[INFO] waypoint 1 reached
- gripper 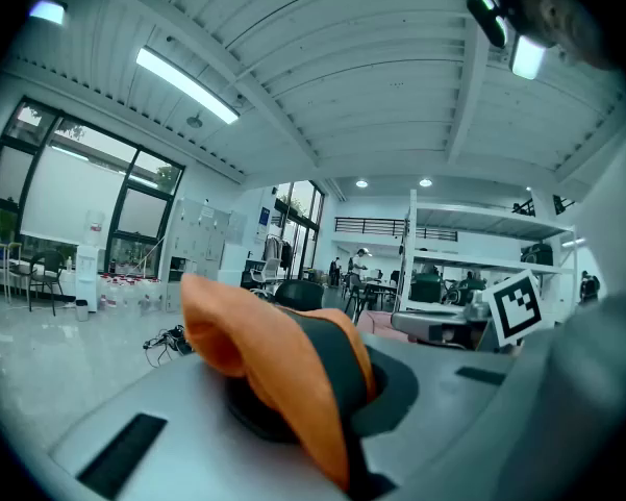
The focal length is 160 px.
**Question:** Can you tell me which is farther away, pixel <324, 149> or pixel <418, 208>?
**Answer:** Pixel <324, 149>

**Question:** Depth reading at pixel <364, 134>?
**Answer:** Approx. 168 cm

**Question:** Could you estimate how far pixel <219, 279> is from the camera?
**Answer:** Approx. 266 cm

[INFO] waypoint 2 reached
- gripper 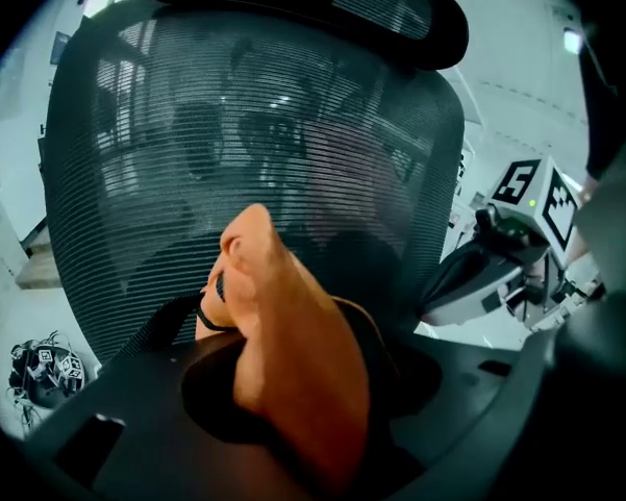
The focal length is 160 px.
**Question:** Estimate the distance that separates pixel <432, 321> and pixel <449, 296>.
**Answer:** Approx. 3 cm

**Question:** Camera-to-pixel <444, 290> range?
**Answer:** Approx. 13 cm

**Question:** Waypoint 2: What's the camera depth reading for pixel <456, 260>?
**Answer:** Approx. 14 cm

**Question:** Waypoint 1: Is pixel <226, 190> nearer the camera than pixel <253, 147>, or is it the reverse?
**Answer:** Pixel <253, 147>

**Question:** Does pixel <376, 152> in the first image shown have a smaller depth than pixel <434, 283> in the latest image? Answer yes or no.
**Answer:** No

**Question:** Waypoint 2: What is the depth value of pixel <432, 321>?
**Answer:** Approx. 12 cm

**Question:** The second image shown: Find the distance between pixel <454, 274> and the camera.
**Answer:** Approx. 13 cm

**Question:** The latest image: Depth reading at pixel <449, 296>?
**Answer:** Approx. 12 cm

